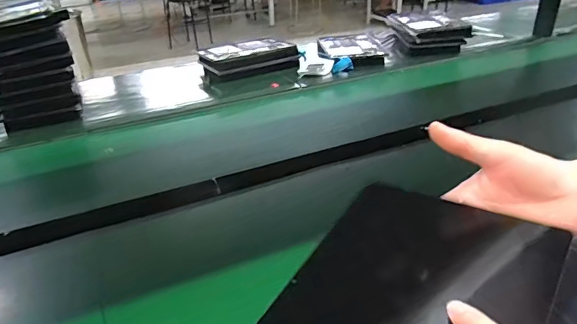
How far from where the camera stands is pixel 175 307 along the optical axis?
0.52 meters

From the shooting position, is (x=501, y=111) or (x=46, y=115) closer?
(x=46, y=115)

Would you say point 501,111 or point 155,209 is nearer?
point 155,209

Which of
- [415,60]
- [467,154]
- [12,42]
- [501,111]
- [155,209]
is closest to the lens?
[467,154]

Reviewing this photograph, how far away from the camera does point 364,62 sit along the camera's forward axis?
123.7 cm

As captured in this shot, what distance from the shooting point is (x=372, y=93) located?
1.21 m

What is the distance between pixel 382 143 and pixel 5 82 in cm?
77.5

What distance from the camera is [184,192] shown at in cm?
73.1

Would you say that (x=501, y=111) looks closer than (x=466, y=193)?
No

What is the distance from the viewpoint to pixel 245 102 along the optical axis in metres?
1.08

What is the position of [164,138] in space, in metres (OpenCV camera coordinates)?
(-0.280, -0.053, 1.007)

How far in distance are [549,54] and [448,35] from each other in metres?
0.42

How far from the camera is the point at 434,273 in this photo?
1.799 ft

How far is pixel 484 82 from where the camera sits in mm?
1345

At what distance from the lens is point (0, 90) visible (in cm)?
91.9

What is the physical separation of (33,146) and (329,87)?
710mm

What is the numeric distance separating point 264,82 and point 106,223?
0.62 m

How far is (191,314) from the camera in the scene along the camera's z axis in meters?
0.51

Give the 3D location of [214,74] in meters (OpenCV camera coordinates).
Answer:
(-0.198, -0.234, 1.194)

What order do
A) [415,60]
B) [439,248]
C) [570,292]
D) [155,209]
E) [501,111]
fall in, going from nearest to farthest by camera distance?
1. [570,292]
2. [439,248]
3. [155,209]
4. [501,111]
5. [415,60]

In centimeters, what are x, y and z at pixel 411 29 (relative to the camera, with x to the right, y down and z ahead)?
(36.7, -39.6, 133.7)

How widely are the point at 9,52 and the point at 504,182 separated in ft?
3.14

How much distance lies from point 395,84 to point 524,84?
1.542ft
